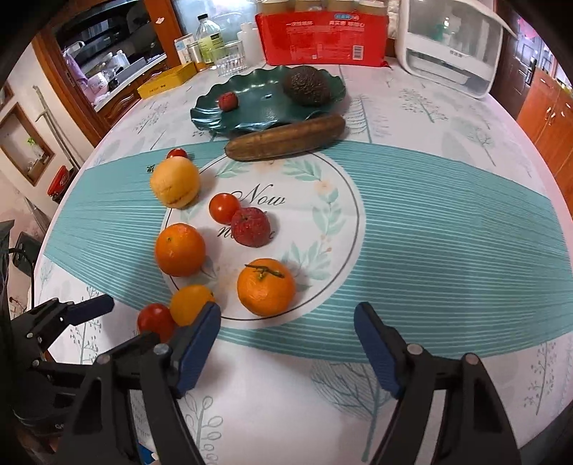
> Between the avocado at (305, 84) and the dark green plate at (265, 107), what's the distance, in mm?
Just about 73 mm.
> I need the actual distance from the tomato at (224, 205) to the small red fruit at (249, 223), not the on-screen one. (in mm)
My estimate is 35 mm.
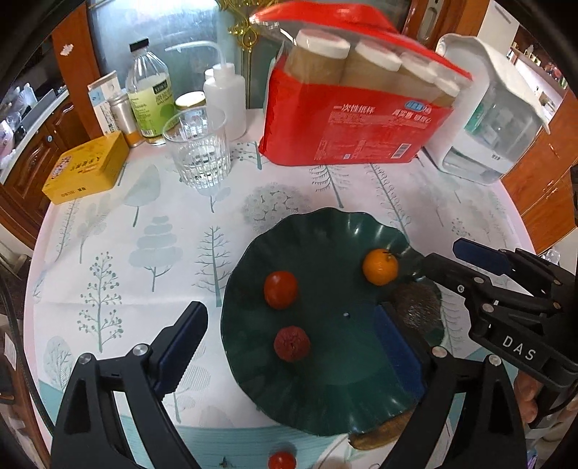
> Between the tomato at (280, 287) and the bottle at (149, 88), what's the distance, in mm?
Just about 331 mm.
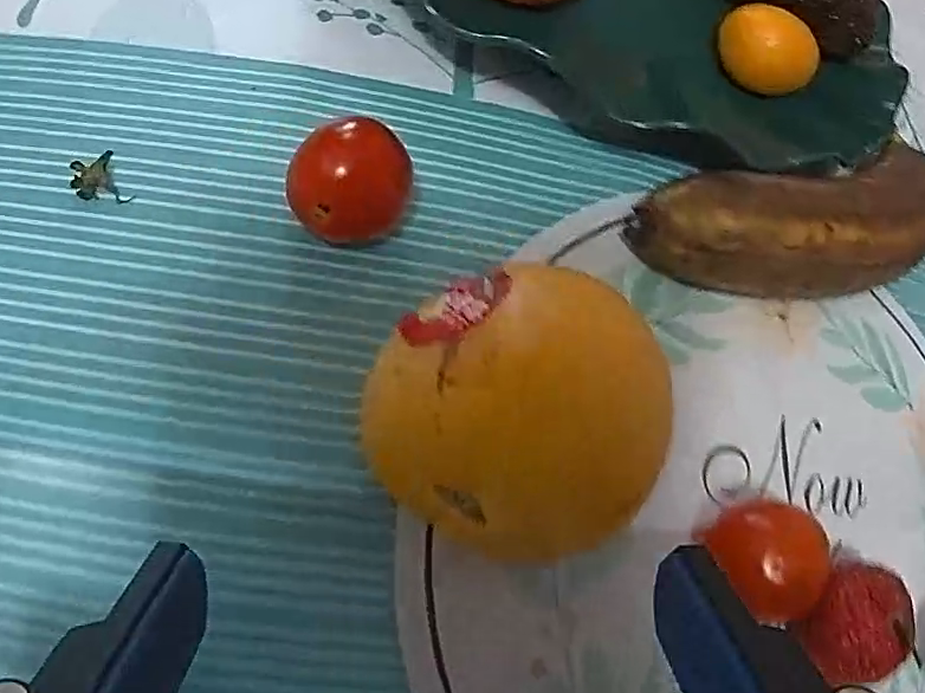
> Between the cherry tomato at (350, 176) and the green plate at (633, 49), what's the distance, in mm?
Just about 119 mm.
